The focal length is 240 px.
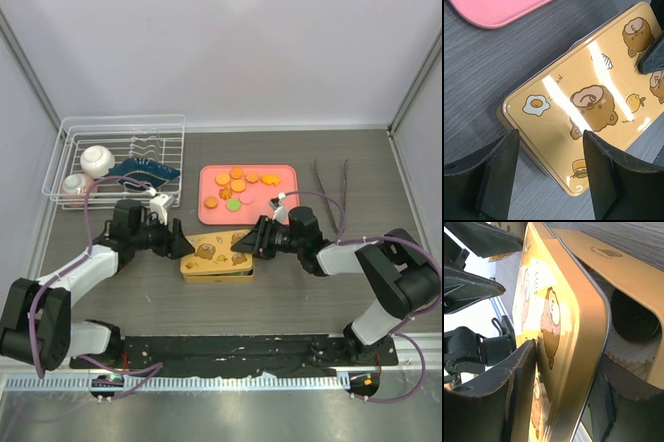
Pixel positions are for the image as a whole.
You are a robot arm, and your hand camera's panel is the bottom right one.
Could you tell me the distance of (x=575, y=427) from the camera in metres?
0.116

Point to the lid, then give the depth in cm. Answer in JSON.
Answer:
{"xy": [552, 313], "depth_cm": 11.7}

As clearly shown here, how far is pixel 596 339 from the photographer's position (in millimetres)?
89

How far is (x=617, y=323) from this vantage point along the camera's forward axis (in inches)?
7.12

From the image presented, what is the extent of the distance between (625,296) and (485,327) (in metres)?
0.731

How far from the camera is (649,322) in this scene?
0.157 metres

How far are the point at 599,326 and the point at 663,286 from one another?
0.203 feet

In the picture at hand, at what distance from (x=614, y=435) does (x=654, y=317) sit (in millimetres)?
106

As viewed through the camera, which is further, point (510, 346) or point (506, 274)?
point (506, 274)

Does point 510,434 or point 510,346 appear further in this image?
point 510,346

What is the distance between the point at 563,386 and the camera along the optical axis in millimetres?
100

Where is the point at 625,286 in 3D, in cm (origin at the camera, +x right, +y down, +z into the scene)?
(3.7, -2.4, 11.9)

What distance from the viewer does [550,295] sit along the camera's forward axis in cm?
12.1

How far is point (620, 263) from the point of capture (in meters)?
0.154

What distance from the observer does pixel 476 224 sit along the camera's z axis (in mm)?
238

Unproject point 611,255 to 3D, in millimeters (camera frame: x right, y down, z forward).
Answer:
(43, -56, 169)

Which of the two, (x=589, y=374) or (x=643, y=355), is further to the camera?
(x=643, y=355)

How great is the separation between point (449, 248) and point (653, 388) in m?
0.275
